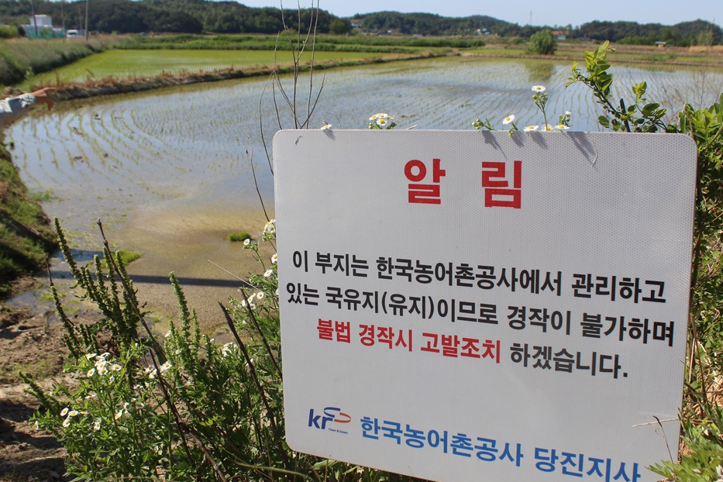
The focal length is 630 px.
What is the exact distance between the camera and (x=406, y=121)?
13.3 meters

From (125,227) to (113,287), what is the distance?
6031 mm

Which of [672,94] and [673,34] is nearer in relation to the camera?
[672,94]

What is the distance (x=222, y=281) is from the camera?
6375 millimetres

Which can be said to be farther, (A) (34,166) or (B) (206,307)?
(A) (34,166)

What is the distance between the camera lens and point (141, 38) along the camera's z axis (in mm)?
45022

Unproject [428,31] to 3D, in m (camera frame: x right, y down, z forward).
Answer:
(7.88, -24.63, 74.65)

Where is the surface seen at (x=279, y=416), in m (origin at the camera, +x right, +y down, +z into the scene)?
(-0.29, 0.62, 2.21)

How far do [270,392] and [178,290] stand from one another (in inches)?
21.7

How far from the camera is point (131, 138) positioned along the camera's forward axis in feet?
45.5

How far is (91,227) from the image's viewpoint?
8.02 m

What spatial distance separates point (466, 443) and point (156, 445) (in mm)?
1017

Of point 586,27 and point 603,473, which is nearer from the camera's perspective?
point 603,473

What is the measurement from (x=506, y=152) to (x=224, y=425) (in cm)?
124

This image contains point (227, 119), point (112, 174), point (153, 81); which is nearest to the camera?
point (112, 174)

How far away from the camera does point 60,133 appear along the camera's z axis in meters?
14.3

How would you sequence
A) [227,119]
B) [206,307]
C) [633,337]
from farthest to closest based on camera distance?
[227,119] → [206,307] → [633,337]

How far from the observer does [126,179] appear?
10648 millimetres

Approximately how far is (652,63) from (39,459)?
782 inches

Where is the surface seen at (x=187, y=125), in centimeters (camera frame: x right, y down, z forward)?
(-436, -291, 1573)

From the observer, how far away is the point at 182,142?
13820 millimetres

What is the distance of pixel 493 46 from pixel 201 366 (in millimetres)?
49235

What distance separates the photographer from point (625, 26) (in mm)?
41226
